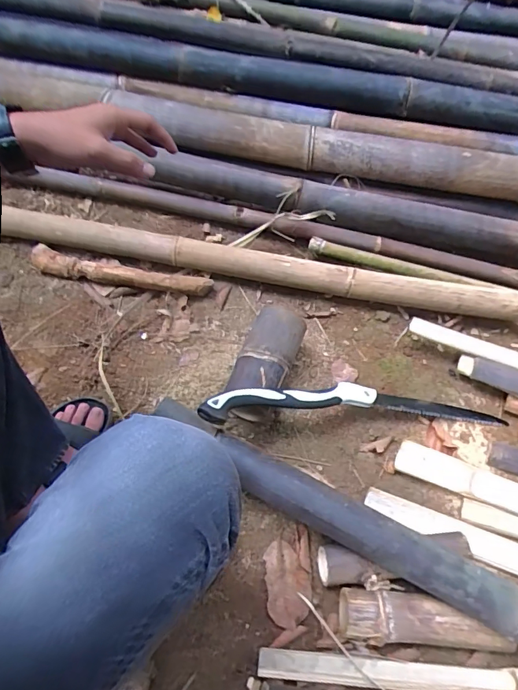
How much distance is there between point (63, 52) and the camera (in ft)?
3.705

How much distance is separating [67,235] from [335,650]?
3.079 feet

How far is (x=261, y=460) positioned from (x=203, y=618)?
253 millimetres

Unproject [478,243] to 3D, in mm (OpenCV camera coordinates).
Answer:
(494, -229, 977)

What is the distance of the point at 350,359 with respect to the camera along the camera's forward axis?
0.903m

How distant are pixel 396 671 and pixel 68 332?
0.815 meters

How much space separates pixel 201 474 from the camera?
0.311 metres

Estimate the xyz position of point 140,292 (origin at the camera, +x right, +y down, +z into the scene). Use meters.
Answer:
(-0.257, -0.115, 0.942)

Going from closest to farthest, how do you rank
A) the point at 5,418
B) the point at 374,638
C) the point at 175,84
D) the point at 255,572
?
1. the point at 5,418
2. the point at 374,638
3. the point at 255,572
4. the point at 175,84

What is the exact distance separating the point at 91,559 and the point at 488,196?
41.16 inches

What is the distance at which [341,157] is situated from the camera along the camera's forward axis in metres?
0.979

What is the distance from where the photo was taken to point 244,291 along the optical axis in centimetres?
97.6

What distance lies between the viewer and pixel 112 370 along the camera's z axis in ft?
2.774

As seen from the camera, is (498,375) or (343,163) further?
(343,163)

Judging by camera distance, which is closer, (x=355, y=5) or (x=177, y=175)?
(x=177, y=175)

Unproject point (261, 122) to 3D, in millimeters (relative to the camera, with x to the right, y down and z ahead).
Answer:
(6, -513, 1004)

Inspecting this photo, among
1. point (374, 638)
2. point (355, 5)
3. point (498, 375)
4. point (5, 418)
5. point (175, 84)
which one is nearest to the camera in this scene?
point (5, 418)

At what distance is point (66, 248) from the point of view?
97.9 centimetres

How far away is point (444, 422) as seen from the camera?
83.2cm

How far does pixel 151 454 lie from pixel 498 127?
1.131 m

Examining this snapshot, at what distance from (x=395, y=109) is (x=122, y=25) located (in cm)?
75.4

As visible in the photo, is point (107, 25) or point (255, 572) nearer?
point (255, 572)

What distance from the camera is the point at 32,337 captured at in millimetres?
870
